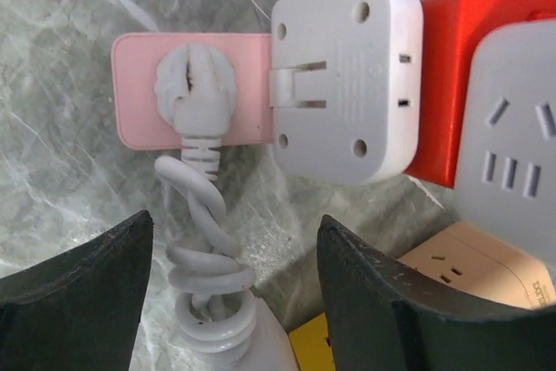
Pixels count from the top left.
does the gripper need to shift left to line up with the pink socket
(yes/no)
yes
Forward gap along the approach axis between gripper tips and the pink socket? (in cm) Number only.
2.5
